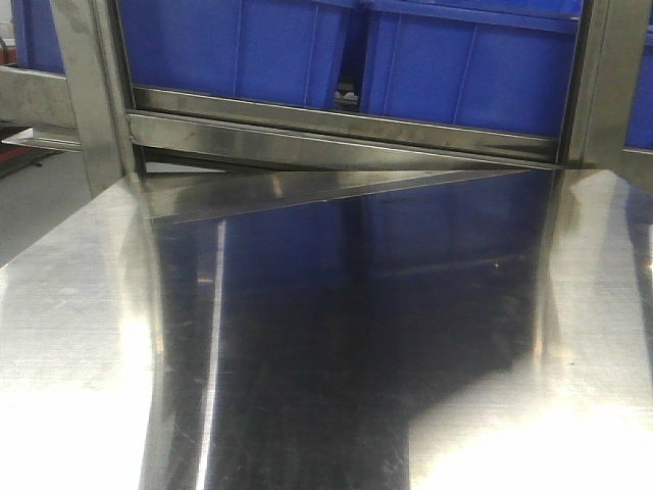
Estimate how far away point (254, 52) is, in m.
0.69
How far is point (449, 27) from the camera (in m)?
0.66
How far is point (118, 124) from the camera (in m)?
0.64
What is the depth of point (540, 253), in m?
0.73
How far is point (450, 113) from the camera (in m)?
0.71
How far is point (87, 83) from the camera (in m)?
0.61
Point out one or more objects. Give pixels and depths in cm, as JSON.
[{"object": "blue bin", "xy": [38, 43], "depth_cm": 70.4}]
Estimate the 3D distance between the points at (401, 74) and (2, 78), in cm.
54.1
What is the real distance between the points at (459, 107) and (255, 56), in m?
0.29
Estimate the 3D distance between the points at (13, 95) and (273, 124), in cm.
35.4
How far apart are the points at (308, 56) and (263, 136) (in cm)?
13.1
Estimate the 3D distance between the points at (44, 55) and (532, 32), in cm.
66.9
